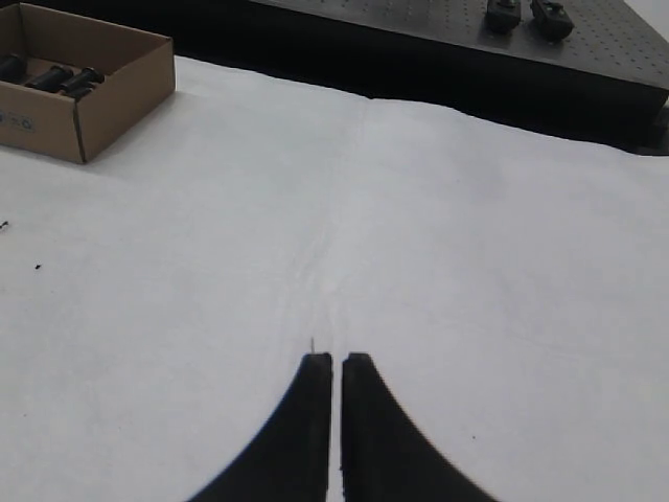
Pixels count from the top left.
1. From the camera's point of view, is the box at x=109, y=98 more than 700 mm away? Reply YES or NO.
NO
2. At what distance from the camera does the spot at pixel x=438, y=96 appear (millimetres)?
644 mm
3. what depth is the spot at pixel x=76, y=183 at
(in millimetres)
350 mm
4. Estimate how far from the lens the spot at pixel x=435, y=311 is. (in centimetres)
31.1 cm
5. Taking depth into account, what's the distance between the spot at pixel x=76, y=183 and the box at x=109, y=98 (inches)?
3.0 in
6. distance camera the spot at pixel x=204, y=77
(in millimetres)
497 mm
